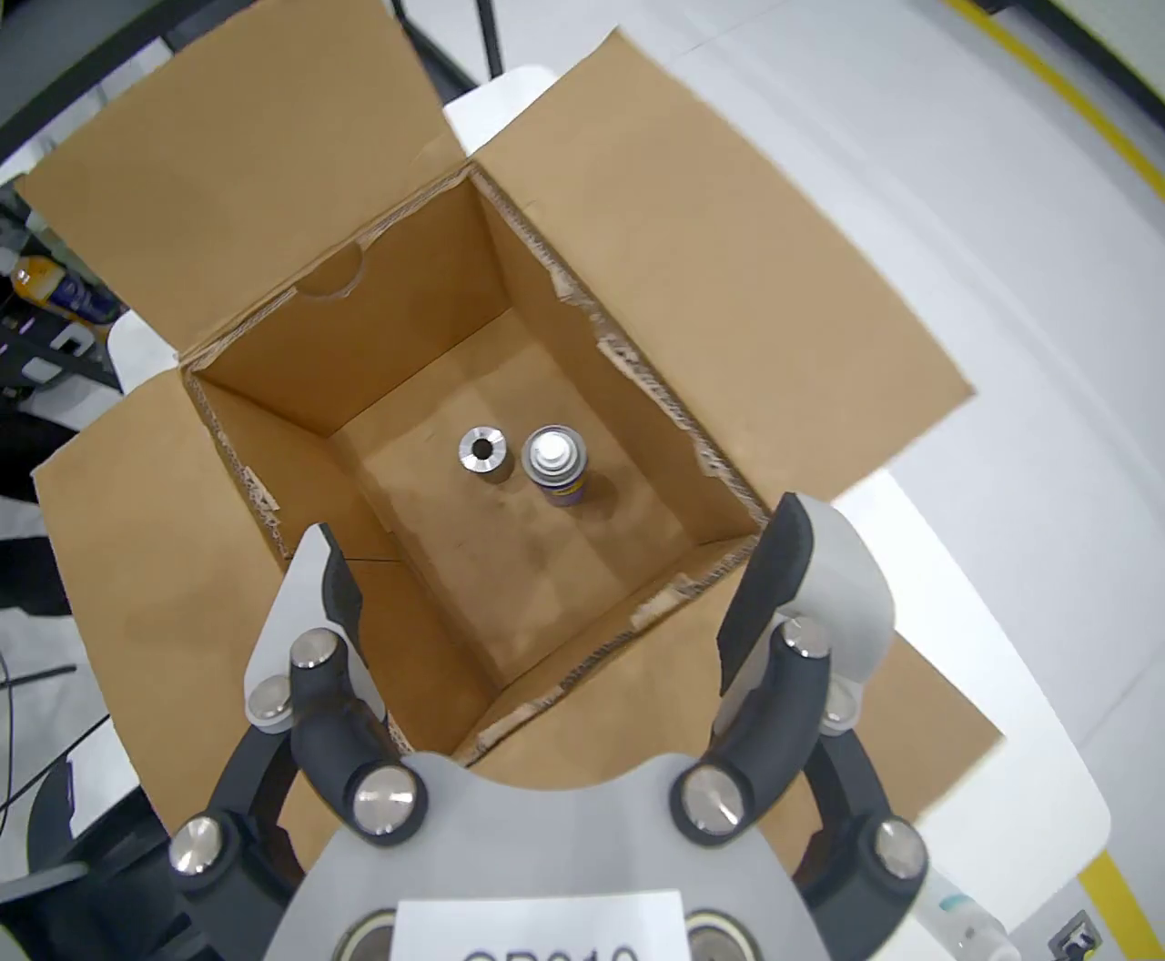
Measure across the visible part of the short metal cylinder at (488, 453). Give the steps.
True size ≈ 4.0 cm
Endpoints: (461, 464), (508, 446)
Size in the image = √((508 − 461)² + (464 − 446)²) = 50 px
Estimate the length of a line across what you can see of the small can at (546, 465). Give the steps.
True size ≈ 4.4 cm
Endpoints: (522, 465), (586, 465)
Size in the image = 586 − 522 = 64 px
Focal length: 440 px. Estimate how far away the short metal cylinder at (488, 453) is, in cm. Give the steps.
Distance = focal length × true size / size in the image = 440 × 4.0 / 50 = 35.2 cm
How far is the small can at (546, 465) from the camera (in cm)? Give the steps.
Distance = focal length × true size / size in the image = 440 × 4.4 / 64 = 30.3 cm
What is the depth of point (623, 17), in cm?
131.1
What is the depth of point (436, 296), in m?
0.358
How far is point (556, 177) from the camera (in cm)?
26.4
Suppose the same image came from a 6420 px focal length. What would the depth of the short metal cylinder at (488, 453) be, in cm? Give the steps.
Distance = focal length × true size / size in the image = 6420 × 4.0 / 50 = 513.6 cm
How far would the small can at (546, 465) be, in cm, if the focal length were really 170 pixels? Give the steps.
Distance = focal length × true size / size in the image = 170 × 4.4 / 64 = 11.7 cm
